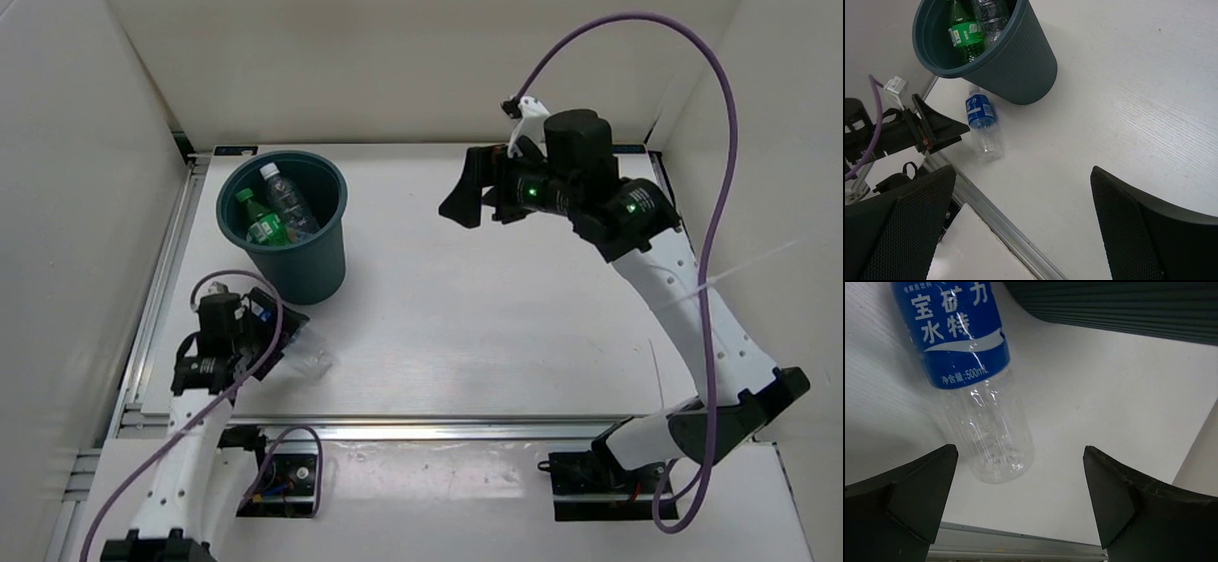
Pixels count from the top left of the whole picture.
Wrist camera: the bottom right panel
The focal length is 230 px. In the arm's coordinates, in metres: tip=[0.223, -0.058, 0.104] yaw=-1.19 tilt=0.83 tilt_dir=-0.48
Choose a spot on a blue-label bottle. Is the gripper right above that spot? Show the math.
Blue-label bottle: at (970, 381)
Where the gripper would land: (958, 413)
Offset right in the picture ≈ -0.012 m, after correcting for the viewing angle (in raw pixels, the point is right of the landing spot)
Offset up in the picture ≈ 0.041 m
Picture right, in the arm's axes = (cos(yaw), sin(yaw)) = (cos(-1.19), sin(-1.19)) = (0.372, -0.928)
Picture up, in the arm's axes = (-sin(yaw), cos(yaw)) = (0.928, 0.372)
Move = offset right × picture right + offset up × picture up = -0.012 × (0.372, -0.928) + 0.041 × (0.928, 0.372) = (0.034, 0.026) m
Goal = tip + move = (0.223, -0.058) + (0.034, 0.026) = (0.257, -0.032) m
Distance to move = √(0.034² + 0.026²) = 0.043 m
Lined up (within 0.02 m)? 0.043 ≥ 0.02, so no
